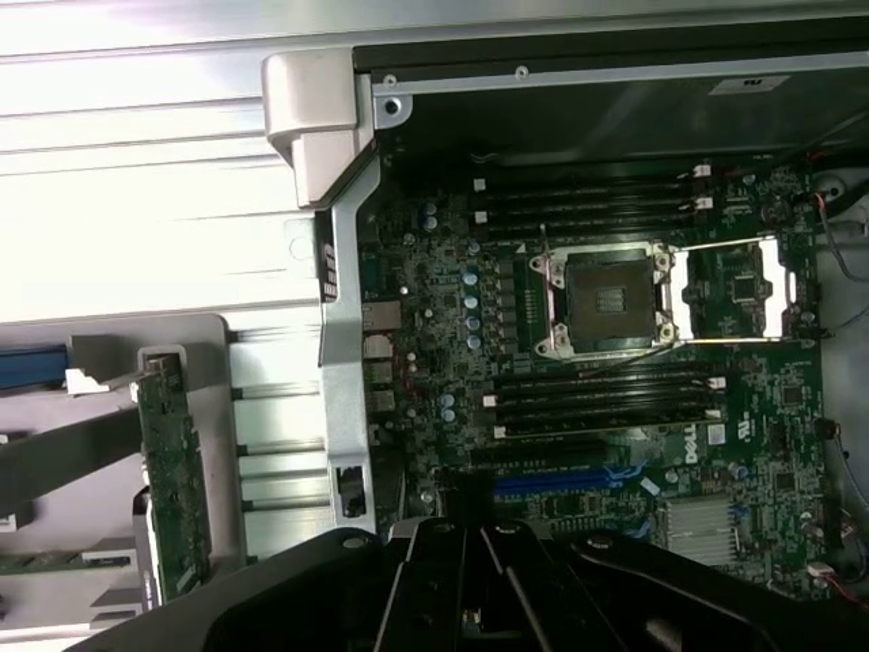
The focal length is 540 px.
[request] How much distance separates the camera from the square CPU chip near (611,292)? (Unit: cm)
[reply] around 35.2 cm
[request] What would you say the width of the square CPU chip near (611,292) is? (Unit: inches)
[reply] around 2.2 in
